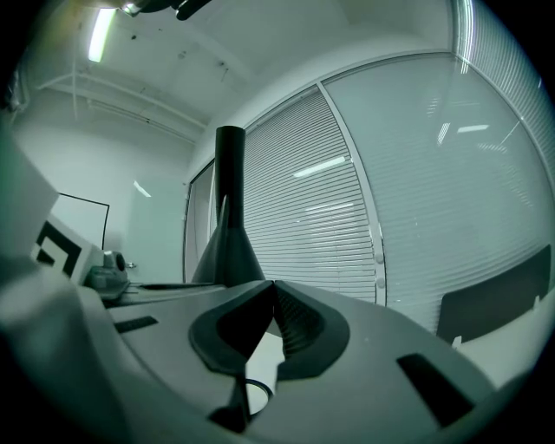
camera to the lamp at (x=230, y=233) distance pls
A: 3.3 in B: 7.3 in C: 15.9 in
B
Of the spot at (x=388, y=286) and the spot at (x=294, y=278), which has the smaller depth?
A: the spot at (x=388, y=286) B: the spot at (x=294, y=278)
A
Give me the depth of the spot at (x=304, y=160).
A: 27.0 in B: 45.5 in
A
depth check: the spot at (x=311, y=127) beyond the spot at (x=303, y=278)?
A: No B: Yes
B
Compute the depth of the spot at (x=336, y=138) in camera coordinates.
A: 99.3 in B: 48.0 in C: 23.2 in D: 205.4 in
C
Quick one: depth of the spot at (x=328, y=175)?
A: 5.6 in B: 23.5 in C: 11.5 in D: 2.7 in
B
